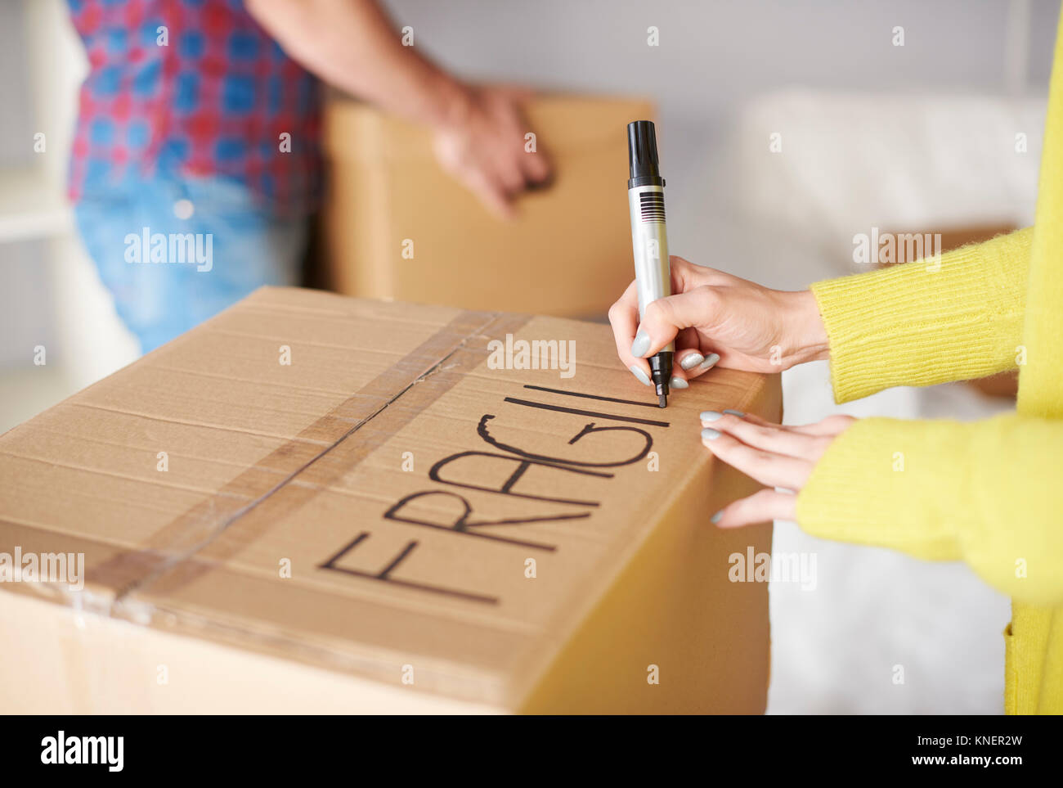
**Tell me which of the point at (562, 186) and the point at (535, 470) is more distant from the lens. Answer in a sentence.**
Checking the point at (562, 186) against the point at (535, 470), the farther from the camera turns out to be the point at (562, 186).

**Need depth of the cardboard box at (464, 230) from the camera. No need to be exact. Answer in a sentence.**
Measured from the camera, the cardboard box at (464, 230) is 7 feet away.

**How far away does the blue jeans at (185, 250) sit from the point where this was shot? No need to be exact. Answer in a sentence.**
From where the picture was taken, the blue jeans at (185, 250) are about 7 feet away.

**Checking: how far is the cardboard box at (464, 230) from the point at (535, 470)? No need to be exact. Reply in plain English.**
Straight-line distance, the cardboard box at (464, 230) to the point at (535, 470): 3 feet.

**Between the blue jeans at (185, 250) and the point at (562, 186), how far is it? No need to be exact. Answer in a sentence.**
The real-world distance between the point at (562, 186) and the blue jeans at (185, 250) is approximately 2 feet.

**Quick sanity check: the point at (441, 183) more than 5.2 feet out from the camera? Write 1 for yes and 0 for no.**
1

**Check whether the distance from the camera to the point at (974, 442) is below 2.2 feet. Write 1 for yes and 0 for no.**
0

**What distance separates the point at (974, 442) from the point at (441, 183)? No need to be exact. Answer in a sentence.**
From the point at (974, 442) to the point at (441, 183) it is 4 feet.

